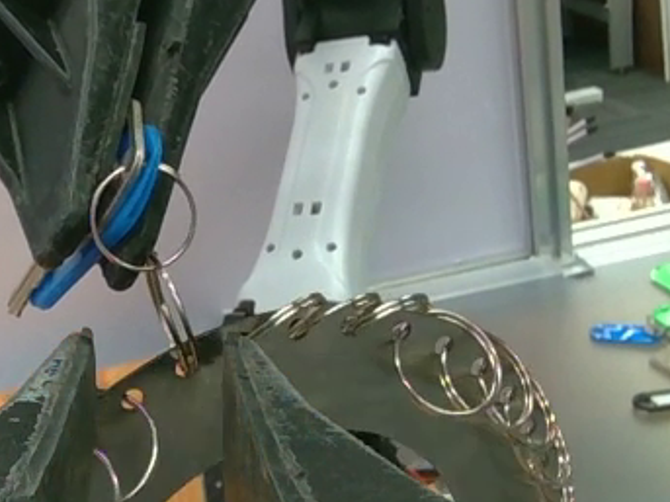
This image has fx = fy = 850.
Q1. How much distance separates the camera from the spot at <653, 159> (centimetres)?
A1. 259.7 cm

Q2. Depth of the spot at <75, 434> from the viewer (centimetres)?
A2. 10.3 cm

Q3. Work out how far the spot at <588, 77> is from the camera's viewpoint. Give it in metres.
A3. 4.022 m

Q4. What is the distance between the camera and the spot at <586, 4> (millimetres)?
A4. 3990 mm

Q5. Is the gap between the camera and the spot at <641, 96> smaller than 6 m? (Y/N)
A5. Y

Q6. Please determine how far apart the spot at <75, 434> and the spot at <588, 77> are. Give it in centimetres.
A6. 415.5 cm

